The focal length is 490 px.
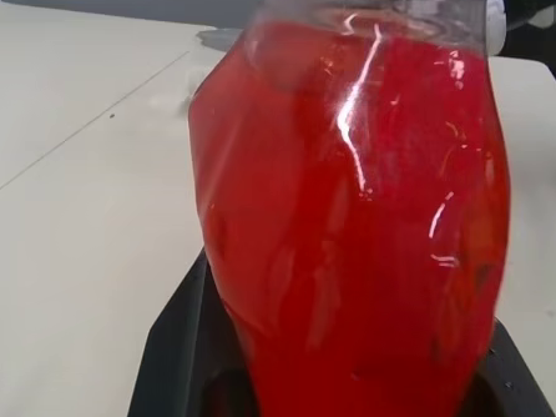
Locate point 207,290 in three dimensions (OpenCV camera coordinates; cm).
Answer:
(-1.0, 1.1, 6.7)

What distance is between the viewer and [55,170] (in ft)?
1.06

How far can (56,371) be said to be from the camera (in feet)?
0.66

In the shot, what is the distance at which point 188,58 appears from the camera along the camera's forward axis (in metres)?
0.52

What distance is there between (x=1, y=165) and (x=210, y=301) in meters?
0.32

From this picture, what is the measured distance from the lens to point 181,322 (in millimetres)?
66

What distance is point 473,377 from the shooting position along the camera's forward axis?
6.4 centimetres

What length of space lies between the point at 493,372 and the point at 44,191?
29.6cm

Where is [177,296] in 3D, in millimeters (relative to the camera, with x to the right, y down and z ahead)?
(-14, 12, 69)

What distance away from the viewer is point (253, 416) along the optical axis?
0.207ft

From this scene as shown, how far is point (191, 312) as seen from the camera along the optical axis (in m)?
0.07

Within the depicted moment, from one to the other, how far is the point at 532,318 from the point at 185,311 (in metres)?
0.22

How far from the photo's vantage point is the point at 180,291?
0.230 ft
